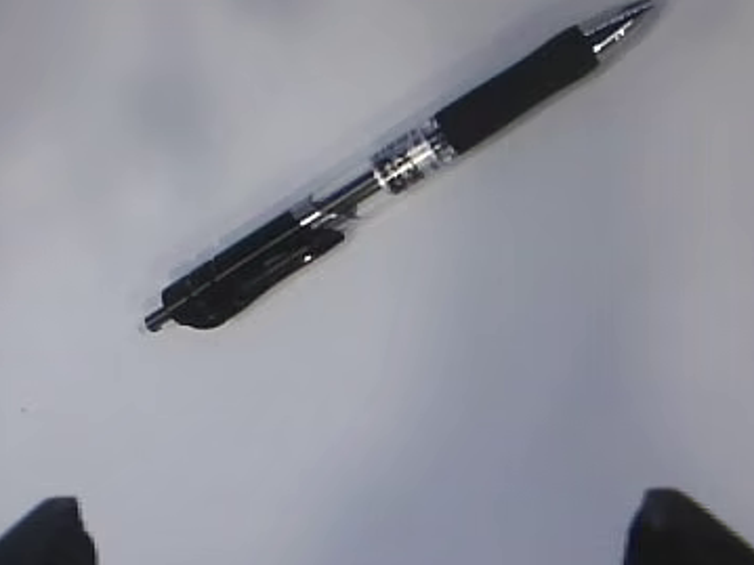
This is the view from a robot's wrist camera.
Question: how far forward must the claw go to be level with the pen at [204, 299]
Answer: About 141 millimeters along the axis.

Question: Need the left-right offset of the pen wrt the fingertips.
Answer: Should be 35 millimeters left.

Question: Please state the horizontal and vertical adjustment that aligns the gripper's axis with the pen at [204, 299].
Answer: The gripper should go 35 millimeters left and 34 millimeters down.

